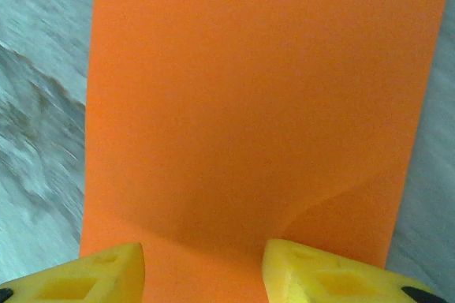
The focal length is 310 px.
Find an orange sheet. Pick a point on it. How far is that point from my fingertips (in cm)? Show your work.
Where the fingertips would meet: pixel (207, 255), depth ≈ 9.3 cm
Orange sheet: pixel (258, 77), depth ≈ 8.6 cm
Ahead = object depth - fingertip depth = 8.6 - 9.3 = -0.7 cm
Right of the fingertips ≈ 1.4 cm
Down from the fingertips ≈ -5.3 cm
Straight-line distance = √(ahead² + right² + down²) = √((-0.7)² + 1.4² + (-5.3)²) = 5.5 cm
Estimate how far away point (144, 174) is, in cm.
10.7
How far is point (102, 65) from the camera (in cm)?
10.7
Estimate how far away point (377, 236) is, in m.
0.079
